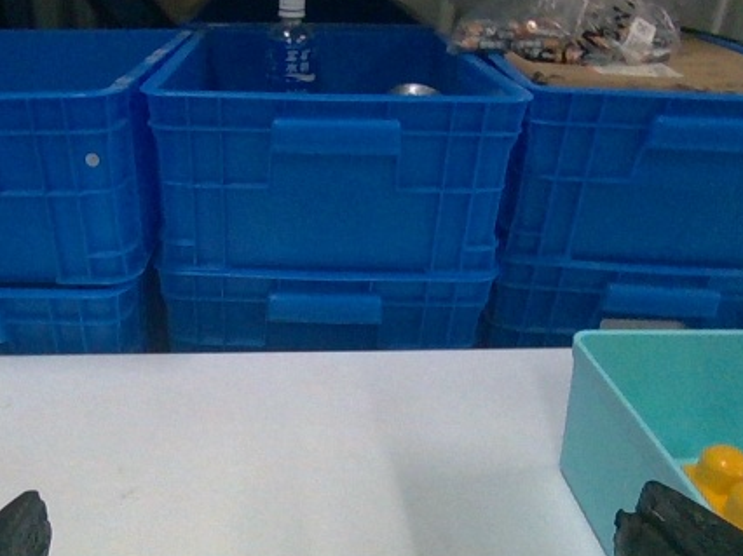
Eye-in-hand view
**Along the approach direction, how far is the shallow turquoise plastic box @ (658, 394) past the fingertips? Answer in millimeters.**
Approx. 304 millimeters

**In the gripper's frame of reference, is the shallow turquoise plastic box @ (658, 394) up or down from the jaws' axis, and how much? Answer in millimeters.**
Down 196 millimeters

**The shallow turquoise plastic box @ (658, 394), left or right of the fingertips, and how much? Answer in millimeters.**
Right 241 millimeters

